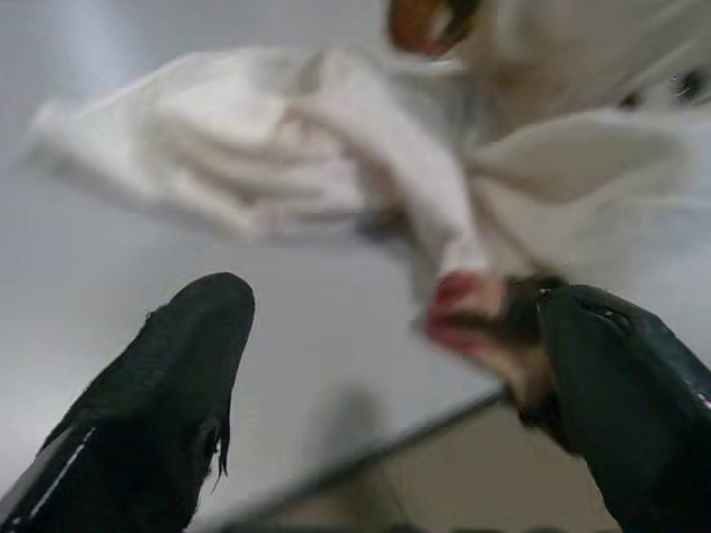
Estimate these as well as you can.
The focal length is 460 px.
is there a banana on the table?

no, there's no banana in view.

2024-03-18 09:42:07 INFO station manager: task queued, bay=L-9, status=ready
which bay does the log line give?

bay L-9

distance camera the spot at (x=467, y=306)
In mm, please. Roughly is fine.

190

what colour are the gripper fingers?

they're black.

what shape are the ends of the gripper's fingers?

rounded, blunt tips

